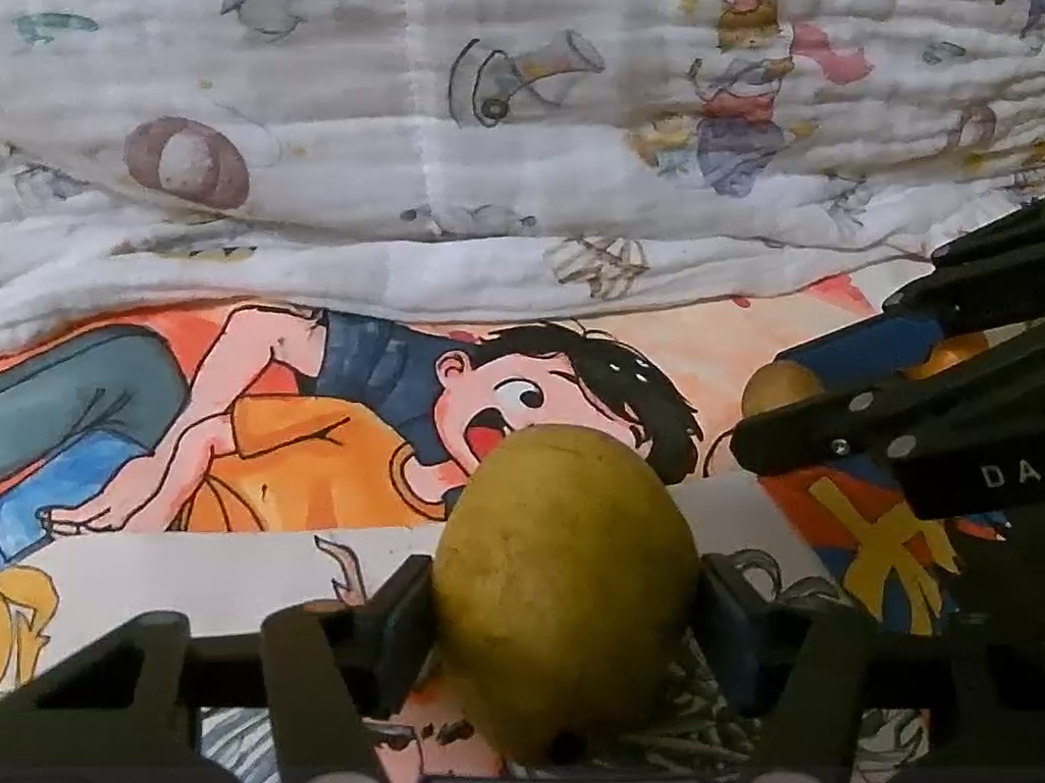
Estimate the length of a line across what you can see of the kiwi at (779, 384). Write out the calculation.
Real span ≈ 2.3 cm
Endpoints: (741, 397), (813, 373)
Span in the image = √((813 - 741)² + (397 - 373)²) = 76 px
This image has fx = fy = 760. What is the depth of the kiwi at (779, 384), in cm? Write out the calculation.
Distance = focal length × real span / span in the image = 760 × 2.3 / 76 = 23.0 cm
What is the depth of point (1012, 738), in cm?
6.2
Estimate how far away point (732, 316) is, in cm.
27.3
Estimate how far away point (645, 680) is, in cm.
13.1
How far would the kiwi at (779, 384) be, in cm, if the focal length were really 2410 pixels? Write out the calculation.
Distance = focal length × real span / span in the image = 2410 × 2.3 / 76 = 72.9 cm
